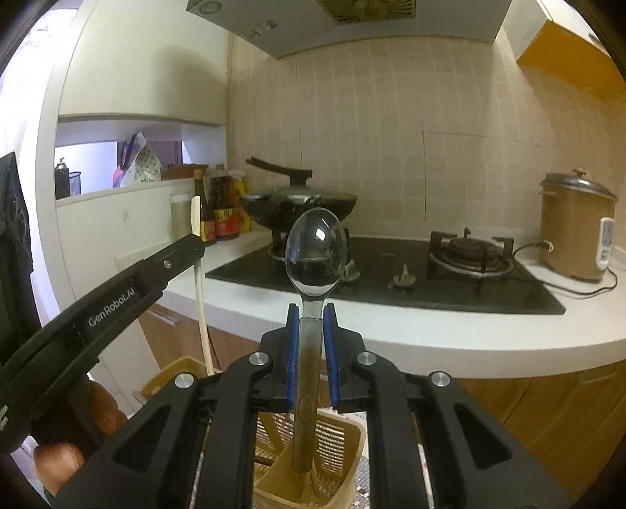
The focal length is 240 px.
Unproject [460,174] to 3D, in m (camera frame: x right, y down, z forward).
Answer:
(0.490, -0.263, 0.653)

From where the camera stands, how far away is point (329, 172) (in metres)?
0.836

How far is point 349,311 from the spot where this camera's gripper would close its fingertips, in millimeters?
224

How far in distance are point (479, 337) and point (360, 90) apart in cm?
82.5

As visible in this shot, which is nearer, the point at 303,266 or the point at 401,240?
the point at 303,266

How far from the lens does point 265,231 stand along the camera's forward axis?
0.975 meters

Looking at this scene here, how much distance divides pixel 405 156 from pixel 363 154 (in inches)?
5.73

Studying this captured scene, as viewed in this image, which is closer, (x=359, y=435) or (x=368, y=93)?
(x=359, y=435)

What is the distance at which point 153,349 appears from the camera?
648 mm

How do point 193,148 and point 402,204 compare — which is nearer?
point 402,204

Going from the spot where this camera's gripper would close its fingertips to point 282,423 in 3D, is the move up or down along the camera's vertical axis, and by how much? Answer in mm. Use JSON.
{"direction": "down", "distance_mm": 109}

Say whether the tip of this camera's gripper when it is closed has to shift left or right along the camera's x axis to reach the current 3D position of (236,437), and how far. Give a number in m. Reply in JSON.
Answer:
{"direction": "left", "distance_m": 0.020}

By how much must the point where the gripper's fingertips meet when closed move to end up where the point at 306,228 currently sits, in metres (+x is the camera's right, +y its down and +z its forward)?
(-0.004, -0.050, -0.002)

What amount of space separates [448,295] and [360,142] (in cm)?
61.7

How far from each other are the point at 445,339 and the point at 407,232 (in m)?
0.586

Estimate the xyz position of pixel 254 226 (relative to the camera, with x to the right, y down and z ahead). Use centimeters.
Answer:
(-24.5, -11.9, 100.9)

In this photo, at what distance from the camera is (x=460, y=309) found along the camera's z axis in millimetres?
306

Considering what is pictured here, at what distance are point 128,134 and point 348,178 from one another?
0.906 metres

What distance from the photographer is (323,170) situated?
0.843 meters

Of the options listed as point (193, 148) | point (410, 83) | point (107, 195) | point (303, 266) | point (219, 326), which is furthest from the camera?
point (193, 148)

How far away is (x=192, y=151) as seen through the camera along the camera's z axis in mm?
1039

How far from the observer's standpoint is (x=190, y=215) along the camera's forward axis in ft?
2.254

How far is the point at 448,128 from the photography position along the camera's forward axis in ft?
2.039

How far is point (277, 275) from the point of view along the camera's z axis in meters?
0.486

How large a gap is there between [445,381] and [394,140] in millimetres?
809

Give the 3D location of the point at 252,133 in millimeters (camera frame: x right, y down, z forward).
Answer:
(-247, -512, 909)

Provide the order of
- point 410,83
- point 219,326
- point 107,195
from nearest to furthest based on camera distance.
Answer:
1. point 219,326
2. point 107,195
3. point 410,83
